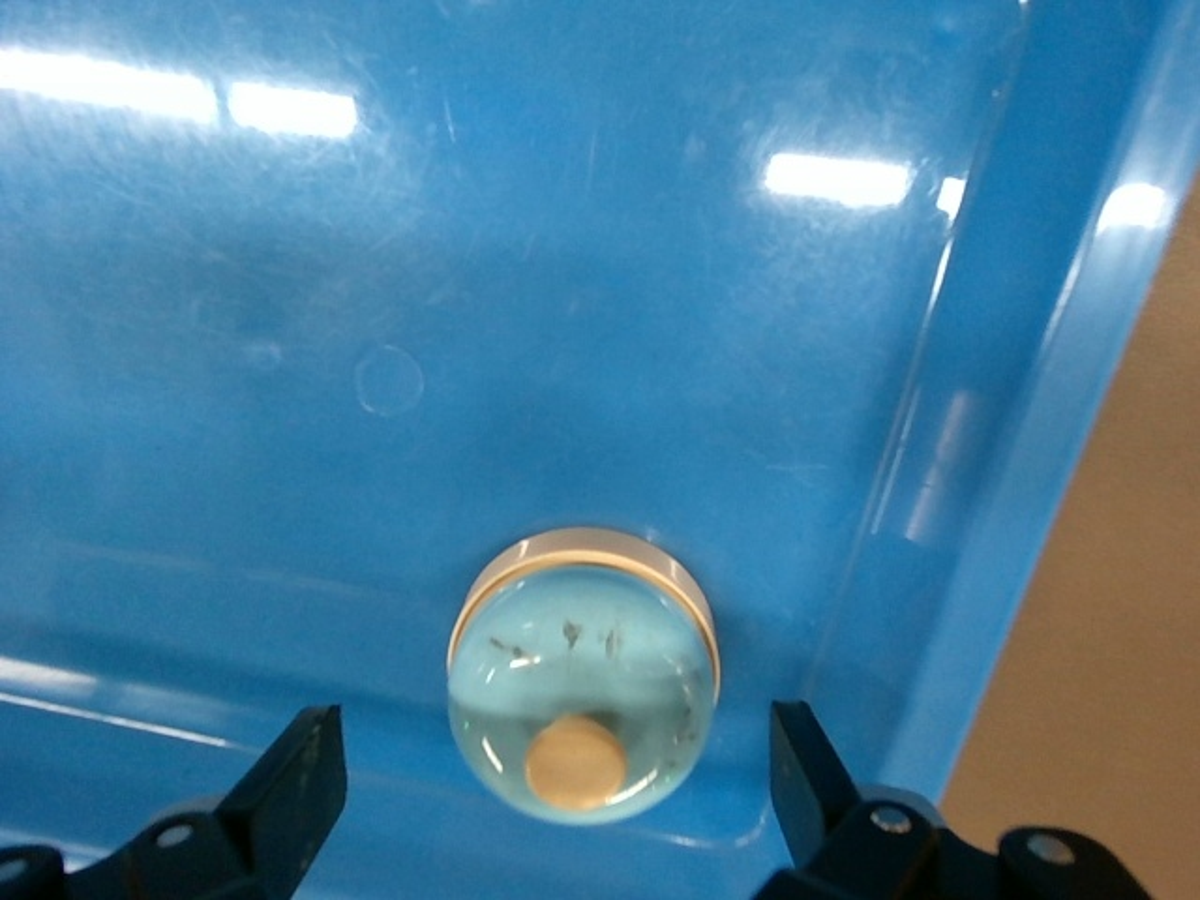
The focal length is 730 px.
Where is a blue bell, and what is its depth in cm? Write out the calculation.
Location: (584, 672)
Edges: (584, 527), (584, 824)
Apparent size = 824 − 527 = 297 px
True size ≈ 6.3 cm
Depth = focal length × true size / apparent size = 730 × 6.3 / 297 = 15.5 cm
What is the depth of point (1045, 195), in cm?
13.2
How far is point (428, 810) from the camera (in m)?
0.188
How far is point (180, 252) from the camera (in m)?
0.160
